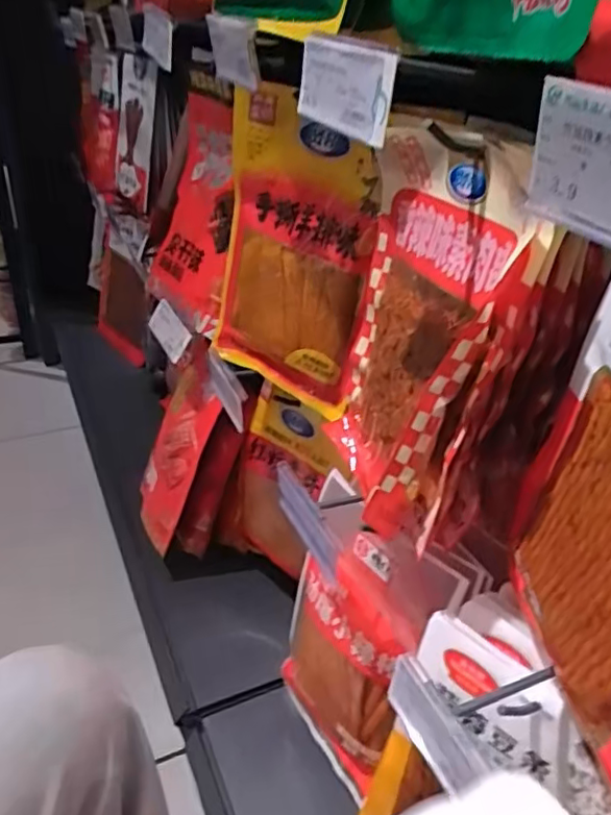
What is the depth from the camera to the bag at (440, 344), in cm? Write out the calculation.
Opposite edges: (469, 132), (394, 535)
Real size across the view: about 28.5 cm
Size in the image = sqrt((469 - 394)^2 + (535 - 132)^2) = 410 px
Focal length: about 630 px
Depth = focal length * real size / size in the image = 630 * 28.5 / 410 = 43.8 cm
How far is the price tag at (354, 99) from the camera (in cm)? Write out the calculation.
Opposite edges: (357, 38), (339, 133)
Real size across the view: about 5.0 cm
Size in the image = sqrt((357 - 339)^2 + (133 - 38)^2) = 97 px
Depth = focal length * real size / size in the image = 630 * 5.0 / 97 = 32.5 cm
